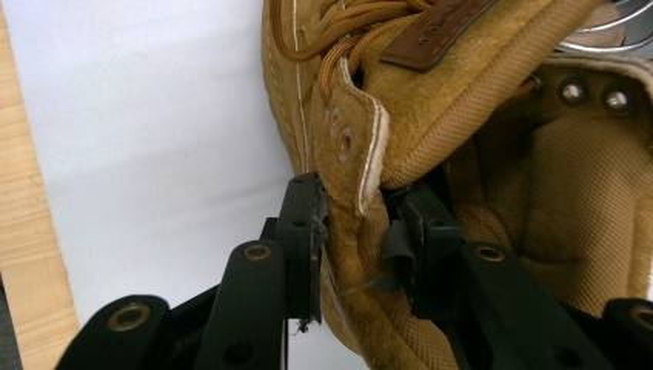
Judging by eye, the point at 208,221 is 21.6 cm from the camera.
From where the picture was taken, the point at 217,134 is about 22.2 cm away.
When the point at 176,60 and the point at 435,270 are compared by camera distance, the farther is the point at 176,60.
Comparing how far the point at 197,34 and the point at 598,216 are from the camera, the nearer is the point at 598,216.
The real-world distance between the point at 217,134 and the point at 176,60 is approximately 5.7 cm.
